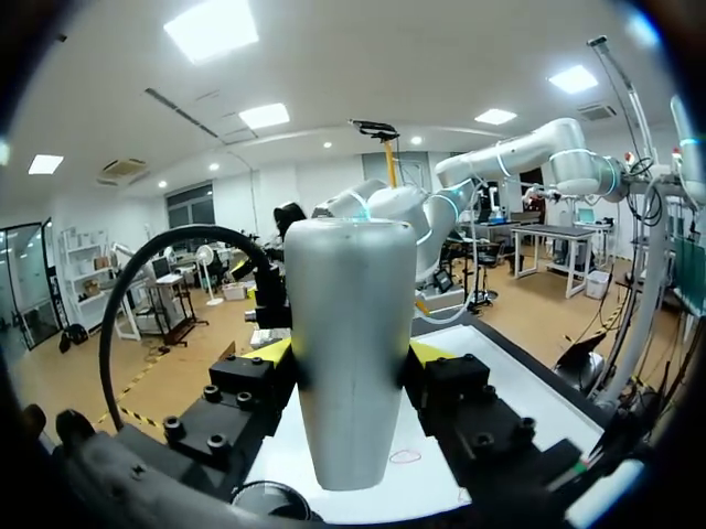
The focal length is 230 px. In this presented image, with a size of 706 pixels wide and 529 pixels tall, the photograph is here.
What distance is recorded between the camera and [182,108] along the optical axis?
65.77 inches

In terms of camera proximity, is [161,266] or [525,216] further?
[525,216]

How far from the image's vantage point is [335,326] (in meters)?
0.079

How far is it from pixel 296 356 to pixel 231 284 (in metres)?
4.083

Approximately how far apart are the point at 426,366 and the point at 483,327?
2.074 feet

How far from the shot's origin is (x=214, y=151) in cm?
321.3

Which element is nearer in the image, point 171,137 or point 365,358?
point 365,358

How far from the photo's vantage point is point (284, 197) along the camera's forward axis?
4.870 metres

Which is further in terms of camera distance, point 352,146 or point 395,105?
point 352,146

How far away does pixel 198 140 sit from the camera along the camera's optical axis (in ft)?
8.622

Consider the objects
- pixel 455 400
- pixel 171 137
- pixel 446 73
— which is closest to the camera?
pixel 455 400

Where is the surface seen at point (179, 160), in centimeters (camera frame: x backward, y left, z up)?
(-305.8, 311.7, 175.6)

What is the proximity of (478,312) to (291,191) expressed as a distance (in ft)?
14.125

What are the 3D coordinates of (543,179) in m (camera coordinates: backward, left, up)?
(-4.197, -4.843, 2.008)

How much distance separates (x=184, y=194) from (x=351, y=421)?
21.465ft

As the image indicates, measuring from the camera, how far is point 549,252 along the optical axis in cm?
328.9

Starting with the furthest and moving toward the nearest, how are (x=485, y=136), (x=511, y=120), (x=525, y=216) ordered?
(x=525, y=216) → (x=485, y=136) → (x=511, y=120)

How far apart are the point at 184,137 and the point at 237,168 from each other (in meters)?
2.094

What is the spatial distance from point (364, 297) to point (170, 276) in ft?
9.724

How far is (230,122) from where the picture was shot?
8.113 feet

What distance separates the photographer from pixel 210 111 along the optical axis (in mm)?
2002

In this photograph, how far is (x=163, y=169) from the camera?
3127 millimetres

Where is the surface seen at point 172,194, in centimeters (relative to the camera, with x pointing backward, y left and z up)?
(-464.0, 475.5, 167.7)
